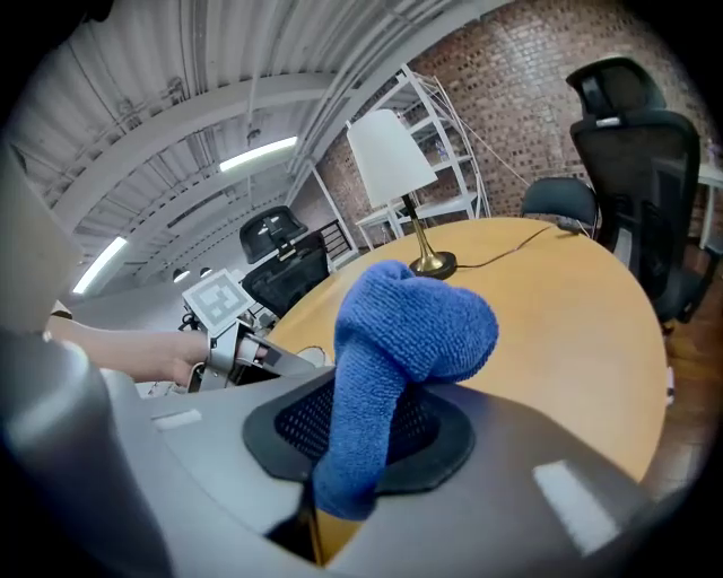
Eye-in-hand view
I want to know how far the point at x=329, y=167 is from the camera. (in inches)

Somewhere near 124.3 in.

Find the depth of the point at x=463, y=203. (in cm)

Maybe 139.8 cm.

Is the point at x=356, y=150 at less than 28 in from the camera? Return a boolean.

True

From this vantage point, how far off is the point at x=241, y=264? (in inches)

Around 152.0 in.

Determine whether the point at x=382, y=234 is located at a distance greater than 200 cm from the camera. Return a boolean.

True

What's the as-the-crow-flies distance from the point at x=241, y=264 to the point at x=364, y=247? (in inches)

It comes to 126.6 in.

